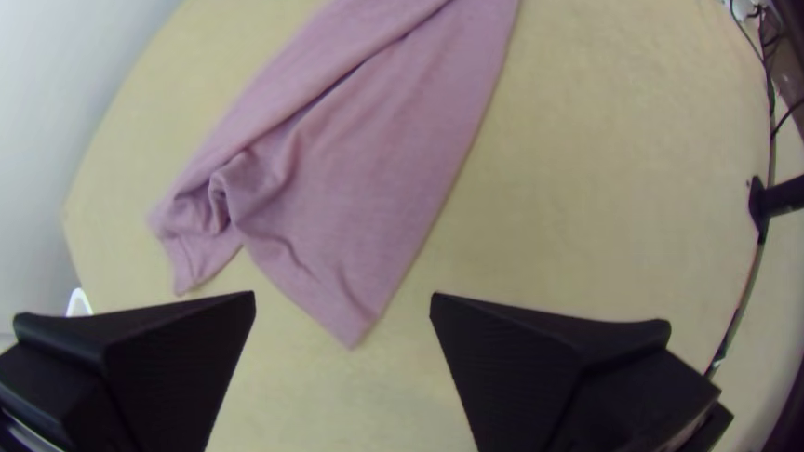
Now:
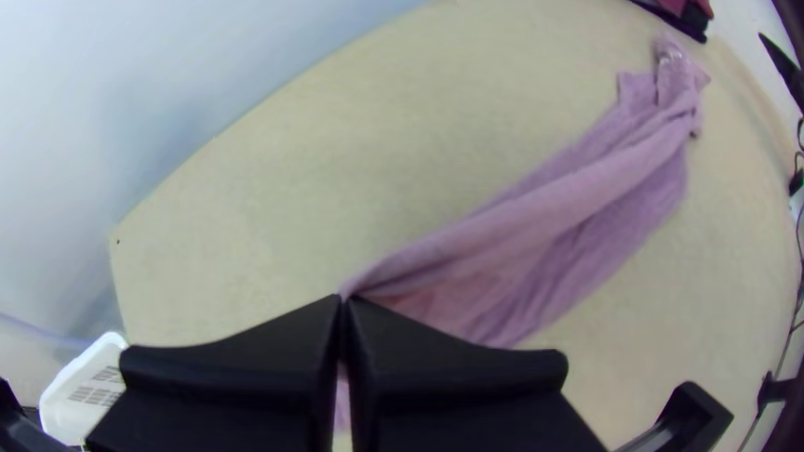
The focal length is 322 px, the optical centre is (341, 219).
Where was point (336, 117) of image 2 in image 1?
[179, 52]
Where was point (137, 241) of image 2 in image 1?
[76, 207]
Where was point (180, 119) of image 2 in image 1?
[86, 104]
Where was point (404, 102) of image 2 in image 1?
[223, 18]
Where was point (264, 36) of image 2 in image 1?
[127, 17]
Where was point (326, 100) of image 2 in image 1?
[173, 43]
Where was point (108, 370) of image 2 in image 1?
hidden
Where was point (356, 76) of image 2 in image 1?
[193, 16]
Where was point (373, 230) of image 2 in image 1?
[201, 117]
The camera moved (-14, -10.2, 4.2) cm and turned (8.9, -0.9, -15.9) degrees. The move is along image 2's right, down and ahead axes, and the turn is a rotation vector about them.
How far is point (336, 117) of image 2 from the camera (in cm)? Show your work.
Same point in image 1: (179, 52)
Lens distortion: too large to triangulate
Estimated depth: about 33.5 cm
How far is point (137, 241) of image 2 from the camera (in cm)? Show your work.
Same point in image 1: (76, 207)
Lens distortion: too large to triangulate
Estimated depth: about 36.1 cm
